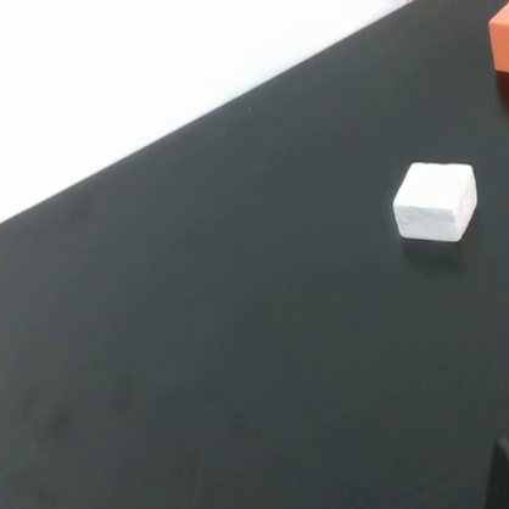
The physical width of the white block @ column 436, row 201 comes out to 0.047 m.
The range from the camera to the white block @ column 436, row 201 is 0.394 m.
